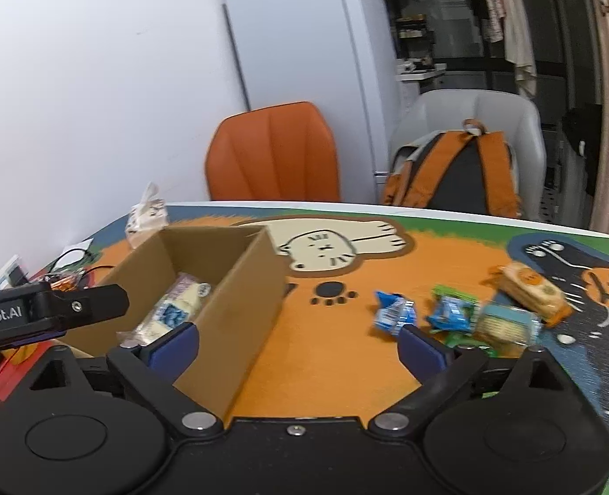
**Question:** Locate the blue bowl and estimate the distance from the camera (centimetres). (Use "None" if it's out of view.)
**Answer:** None

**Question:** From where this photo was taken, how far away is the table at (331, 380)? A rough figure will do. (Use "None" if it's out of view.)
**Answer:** That's 27 centimetres.

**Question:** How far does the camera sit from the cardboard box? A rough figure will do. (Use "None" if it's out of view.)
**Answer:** Maybe 27 centimetres.

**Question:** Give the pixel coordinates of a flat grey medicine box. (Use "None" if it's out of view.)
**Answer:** None

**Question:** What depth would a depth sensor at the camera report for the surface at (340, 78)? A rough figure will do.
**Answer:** The depth is 101 centimetres.

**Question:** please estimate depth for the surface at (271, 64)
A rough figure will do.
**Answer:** The depth is 108 centimetres.

